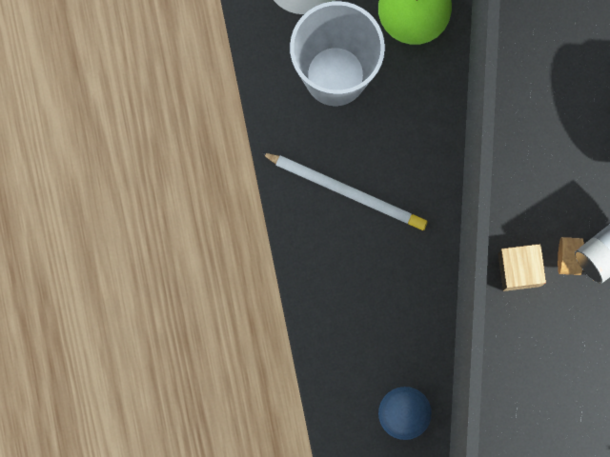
(1) Please report the distance between the lens and the ball at <404, 413>. Give it in m.
Solution: 1.52m
(2) Determine whether the cube at <521, 268> or the point at <125, 88> is closer to the camera.
Solution: The cube at <521, 268>
(3) Work out how far the cup at <336, 51> is from the camera's viewpoint. Give it in m.
Solution: 1.60m
